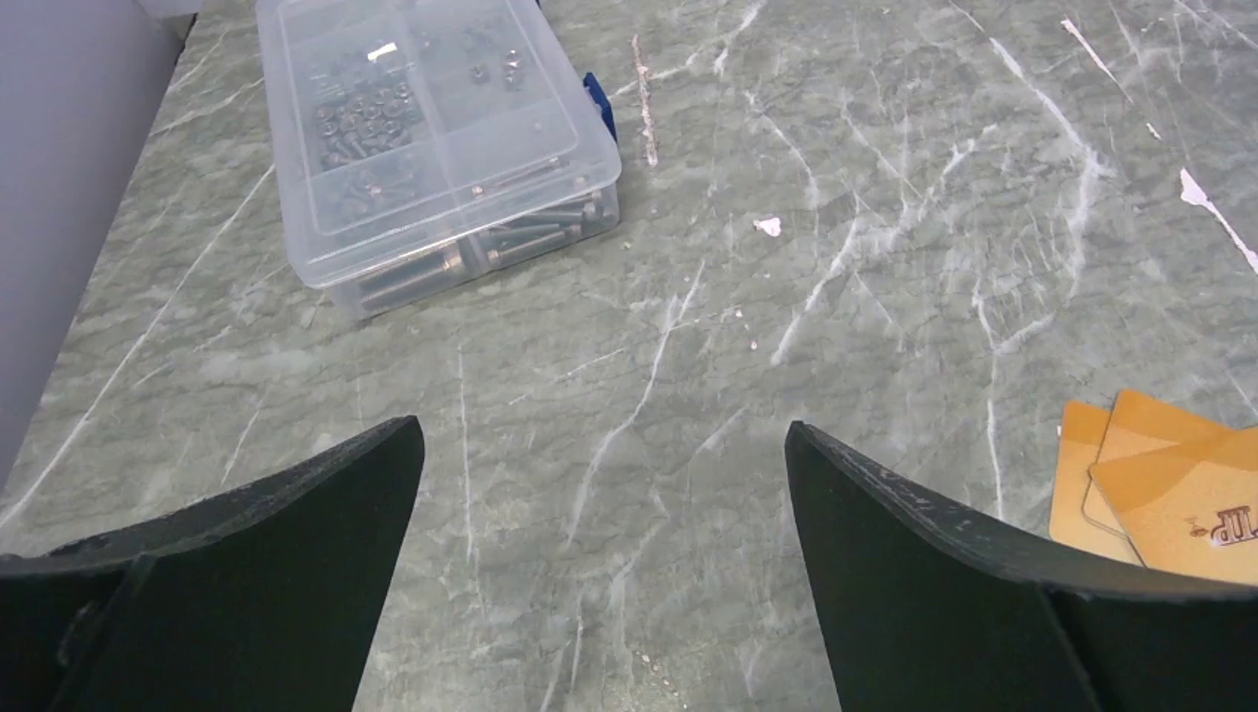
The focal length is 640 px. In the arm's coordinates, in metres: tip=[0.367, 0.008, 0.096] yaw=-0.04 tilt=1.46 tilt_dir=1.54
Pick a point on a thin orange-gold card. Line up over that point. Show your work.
Thin orange-gold card: pixel (1181, 490)
Where the gripper would land: (635, 542)
Error right in the picture ~ 0.180 m
Error up in the picture ~ 0.012 m
Picture right, in the arm's axes = (cos(yaw), sin(yaw)) = (cos(-0.04), sin(-0.04)) = (0.999, -0.040)
Picture up, in the arm's axes = (-sin(yaw), cos(yaw)) = (0.040, 0.999)
Move = error right * picture right + error up * picture up = 0.180 * (0.999, -0.040) + 0.012 * (0.040, 0.999) = (0.180, 0.005) m
Target = tip + move = (0.367, 0.008) + (0.180, 0.005) = (0.547, 0.013) m
Distance to move = sqrt(0.180**2 + 0.005**2) = 0.180 m
Lined up before the move (within 0.02 m)? 0.180 >= 0.02, so no
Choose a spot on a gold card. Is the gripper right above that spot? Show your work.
Gold card: pixel (1085, 419)
Where the gripper would land: (635, 542)
Error right in the picture ~ 0.160 m
Error up in the picture ~ 0.039 m
Picture right, in the arm's axes = (cos(yaw), sin(yaw)) = (cos(-0.04), sin(-0.04)) = (0.999, -0.040)
Picture up, in the arm's axes = (-sin(yaw), cos(yaw)) = (0.040, 0.999)
Move = error right * picture right + error up * picture up = 0.160 * (0.999, -0.040) + 0.039 * (0.040, 0.999) = (0.161, 0.033) m
Target = tip + move = (0.367, 0.008) + (0.161, 0.033) = (0.528, 0.041) m
Distance to move = sqrt(0.161**2 + 0.033**2) = 0.164 m
Lined up (within 0.02 m)? 0.164 >= 0.02, so no
